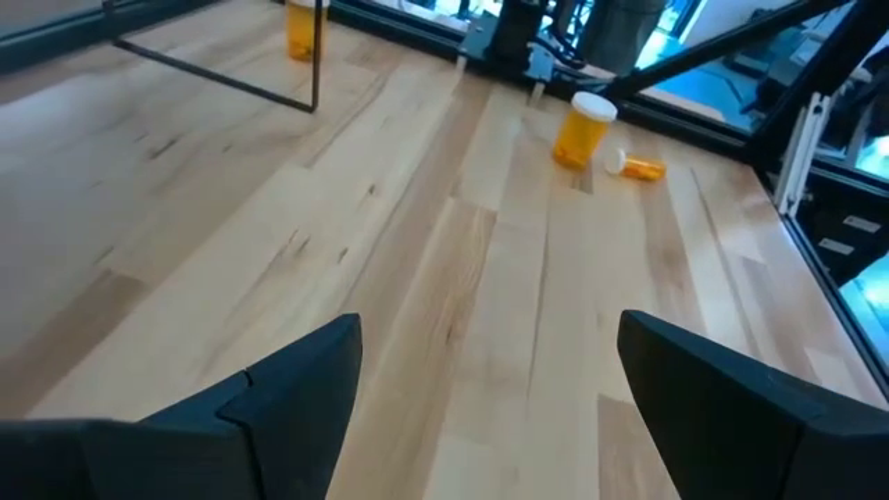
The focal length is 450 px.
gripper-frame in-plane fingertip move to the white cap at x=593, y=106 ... right 12.9 centimeters, up 4.2 centimeters
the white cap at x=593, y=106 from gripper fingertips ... 38.9 centimeters
